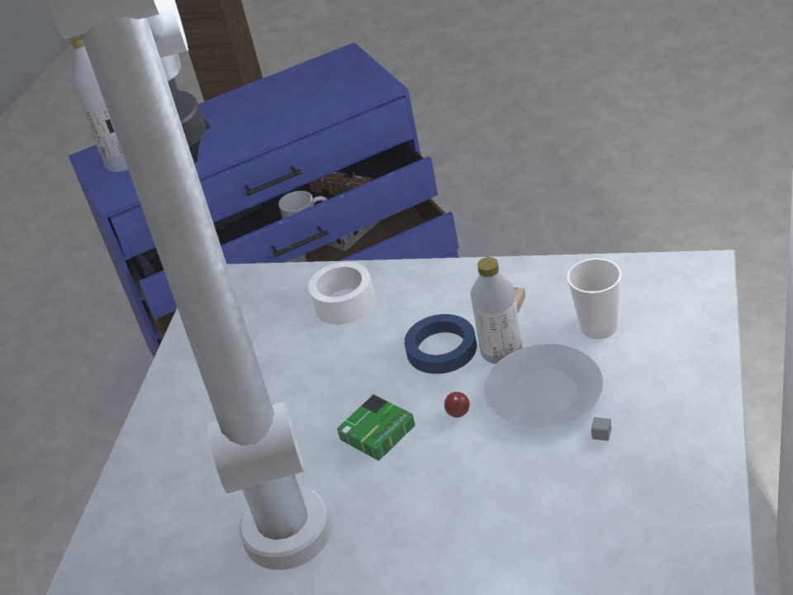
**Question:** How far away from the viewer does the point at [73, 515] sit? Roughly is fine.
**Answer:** Maybe 2.7 m.

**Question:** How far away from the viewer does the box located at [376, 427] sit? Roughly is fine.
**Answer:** Maybe 1.7 m.

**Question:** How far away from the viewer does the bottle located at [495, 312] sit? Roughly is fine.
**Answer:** Maybe 1.7 m.

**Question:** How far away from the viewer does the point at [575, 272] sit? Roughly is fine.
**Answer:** Maybe 1.8 m.

